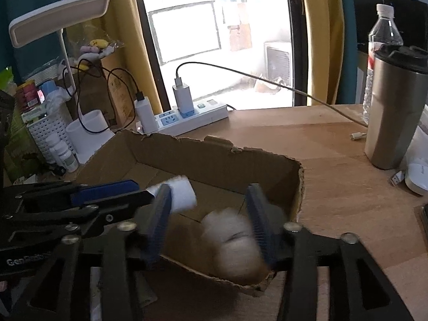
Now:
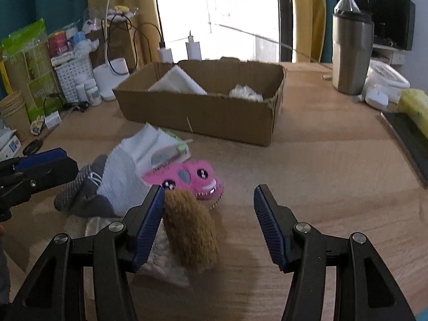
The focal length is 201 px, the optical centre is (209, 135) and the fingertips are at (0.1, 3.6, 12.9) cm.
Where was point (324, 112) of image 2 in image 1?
[353, 216]
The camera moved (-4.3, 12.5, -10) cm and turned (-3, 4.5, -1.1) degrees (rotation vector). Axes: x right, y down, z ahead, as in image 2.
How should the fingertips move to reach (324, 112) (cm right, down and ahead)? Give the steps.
Match in image 1: (353, 216)
Lens distortion: too large to triangulate
Estimated depth ≈ 29.0 cm
Right of the camera ≈ 19.1 cm
Down from the camera ≈ -3.8 cm
Offset = (right, down, depth) − fingertips = (19.1, -3.8, 29.0) − (0.1, 3.6, 12.9) = (19.0, -7.4, 16.1) cm
Is that point where the fingertips would close? no
